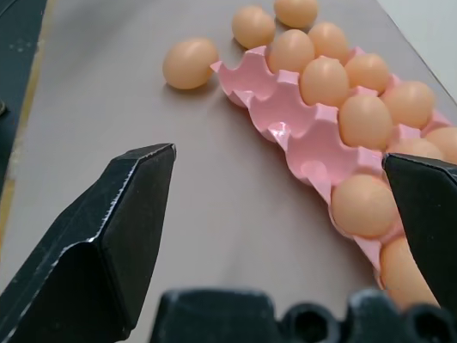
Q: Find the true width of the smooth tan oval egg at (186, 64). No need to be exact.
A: 40 millimeters
